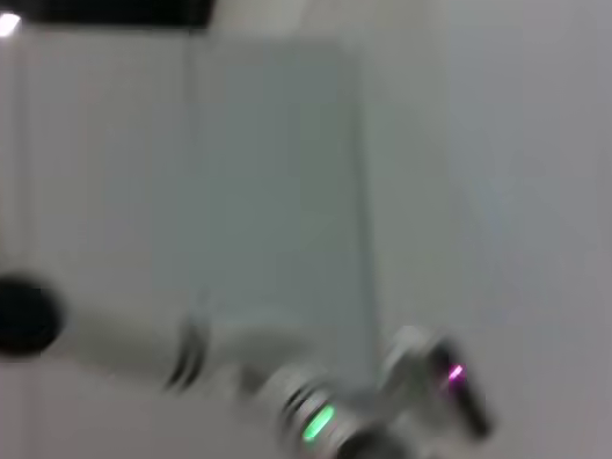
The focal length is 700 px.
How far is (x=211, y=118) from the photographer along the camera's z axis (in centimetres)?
155.3

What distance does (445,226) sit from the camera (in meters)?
1.147

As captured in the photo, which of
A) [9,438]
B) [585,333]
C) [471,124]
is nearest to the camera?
[585,333]

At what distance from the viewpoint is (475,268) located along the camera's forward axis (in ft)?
3.494

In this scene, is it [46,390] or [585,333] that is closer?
[585,333]

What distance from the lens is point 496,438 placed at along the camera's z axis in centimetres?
104.0

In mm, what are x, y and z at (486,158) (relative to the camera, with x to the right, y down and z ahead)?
(261, -103, 1021)

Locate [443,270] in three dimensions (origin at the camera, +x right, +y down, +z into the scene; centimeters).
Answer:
(22.8, 6.8, 116.4)

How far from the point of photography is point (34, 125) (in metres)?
1.499

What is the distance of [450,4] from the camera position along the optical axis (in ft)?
3.617

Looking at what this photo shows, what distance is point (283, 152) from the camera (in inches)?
61.62

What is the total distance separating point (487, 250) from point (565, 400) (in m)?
0.242

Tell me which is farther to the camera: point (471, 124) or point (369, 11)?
point (369, 11)

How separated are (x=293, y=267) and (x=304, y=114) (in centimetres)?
34.9

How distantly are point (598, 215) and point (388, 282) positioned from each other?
0.619 metres

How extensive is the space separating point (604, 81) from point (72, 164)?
108.9 cm

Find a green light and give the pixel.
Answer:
(318, 424)

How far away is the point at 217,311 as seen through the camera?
1495 mm
